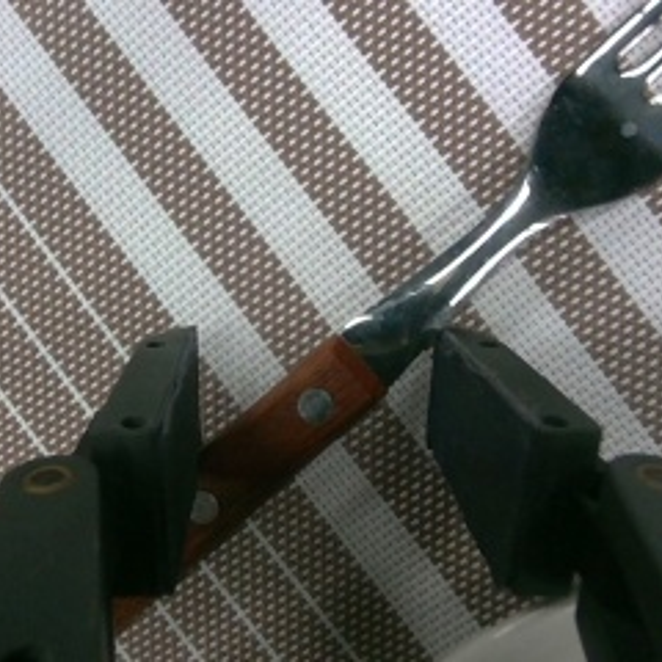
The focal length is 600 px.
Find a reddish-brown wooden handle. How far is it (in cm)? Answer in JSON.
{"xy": [266, 448], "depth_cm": 9.5}
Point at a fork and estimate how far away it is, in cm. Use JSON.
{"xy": [610, 139], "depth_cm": 10.3}
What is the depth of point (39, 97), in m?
0.121
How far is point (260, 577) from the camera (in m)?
0.120
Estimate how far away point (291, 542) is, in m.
0.119
